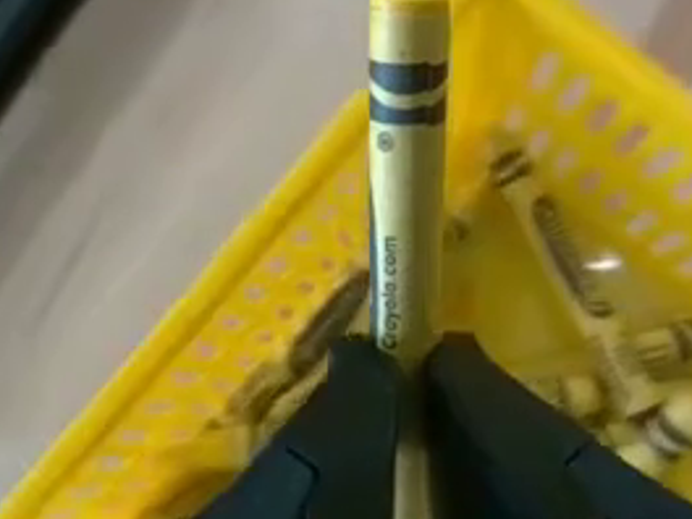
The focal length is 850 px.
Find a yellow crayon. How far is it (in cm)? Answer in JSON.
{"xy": [633, 394], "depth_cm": 17.6}
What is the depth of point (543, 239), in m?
0.189
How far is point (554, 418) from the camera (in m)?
0.079
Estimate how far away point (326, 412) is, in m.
0.080
